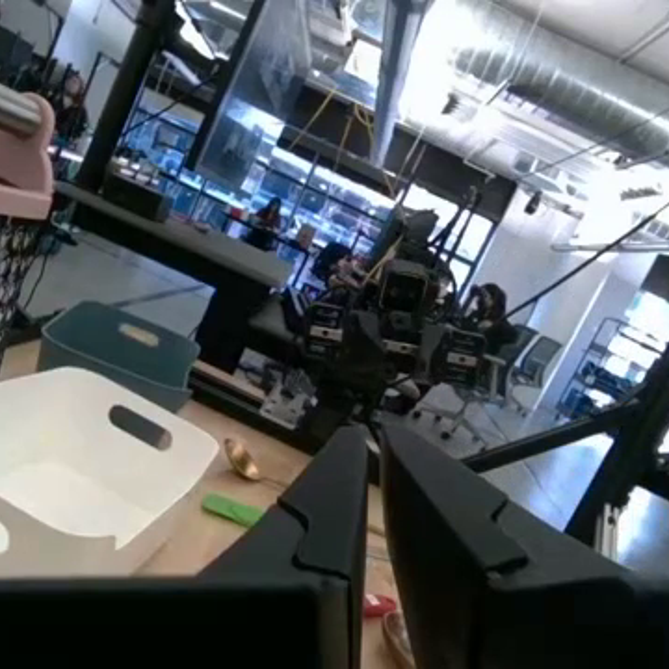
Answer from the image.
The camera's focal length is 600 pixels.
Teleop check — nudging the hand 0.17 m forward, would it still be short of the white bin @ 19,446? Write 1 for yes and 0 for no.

1

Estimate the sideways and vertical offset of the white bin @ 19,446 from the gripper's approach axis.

Move the gripper 22.6 cm to the left and 16.9 cm down.

